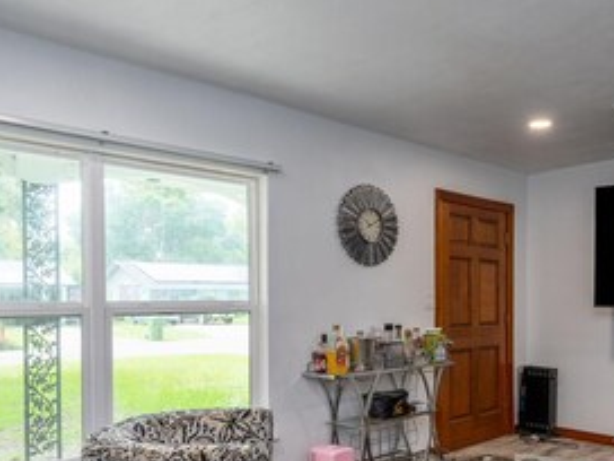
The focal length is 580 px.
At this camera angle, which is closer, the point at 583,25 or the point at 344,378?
the point at 583,25

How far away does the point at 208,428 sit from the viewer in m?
2.60

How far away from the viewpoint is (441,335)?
418 cm

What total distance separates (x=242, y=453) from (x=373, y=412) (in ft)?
6.65

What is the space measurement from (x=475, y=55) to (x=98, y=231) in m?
2.05

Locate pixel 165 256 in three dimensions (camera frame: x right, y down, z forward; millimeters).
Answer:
(-745, 167, 3382)

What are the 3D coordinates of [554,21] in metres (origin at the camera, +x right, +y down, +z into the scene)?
(1.06, -0.87, 2.45)

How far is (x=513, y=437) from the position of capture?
4842 mm

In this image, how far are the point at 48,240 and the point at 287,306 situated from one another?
1.35 meters

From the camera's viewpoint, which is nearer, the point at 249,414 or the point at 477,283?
the point at 249,414

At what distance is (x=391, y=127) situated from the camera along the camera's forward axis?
4.12 metres

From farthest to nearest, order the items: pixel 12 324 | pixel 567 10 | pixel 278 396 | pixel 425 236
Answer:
1. pixel 425 236
2. pixel 278 396
3. pixel 12 324
4. pixel 567 10

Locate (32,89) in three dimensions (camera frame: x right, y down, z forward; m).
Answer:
(-1.20, -0.61, 2.96)

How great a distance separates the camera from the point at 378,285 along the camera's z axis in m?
4.17

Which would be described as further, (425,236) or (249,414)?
(425,236)

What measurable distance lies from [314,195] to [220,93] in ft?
2.75

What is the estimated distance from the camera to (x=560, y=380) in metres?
4.86

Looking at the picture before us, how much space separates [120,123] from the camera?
318 centimetres

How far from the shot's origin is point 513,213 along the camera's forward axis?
515 centimetres

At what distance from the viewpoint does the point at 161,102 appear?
130 inches

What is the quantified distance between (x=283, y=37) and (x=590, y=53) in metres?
1.45

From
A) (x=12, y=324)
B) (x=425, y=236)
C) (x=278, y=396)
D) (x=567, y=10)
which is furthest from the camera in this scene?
(x=425, y=236)

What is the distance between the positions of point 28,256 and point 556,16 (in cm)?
261
